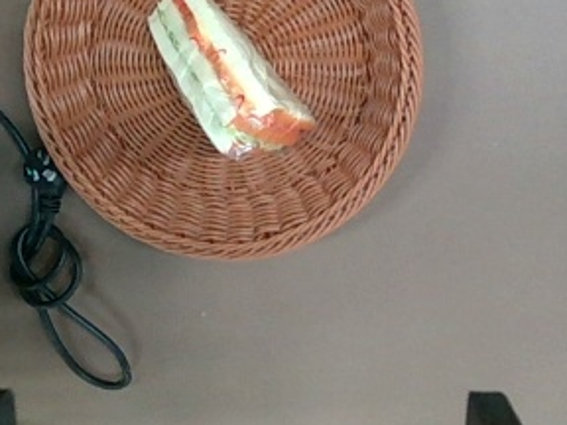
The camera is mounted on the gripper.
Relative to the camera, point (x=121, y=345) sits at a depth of 69.5 cm.
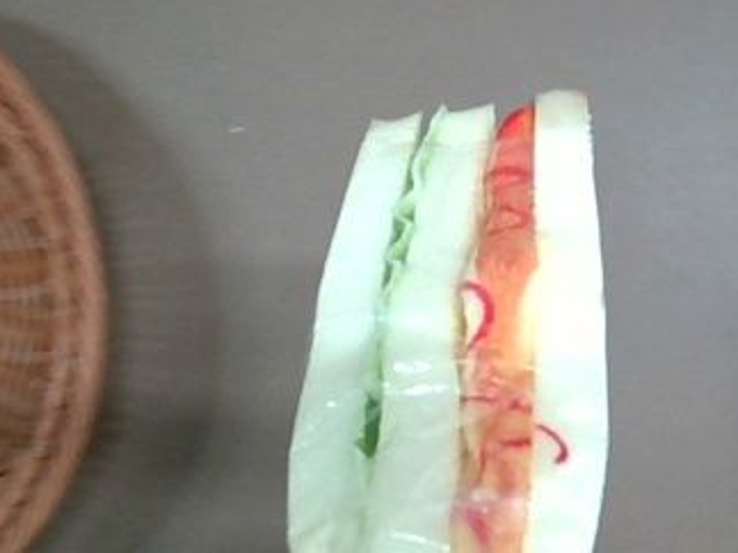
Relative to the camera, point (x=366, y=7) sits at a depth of 41.2 cm.
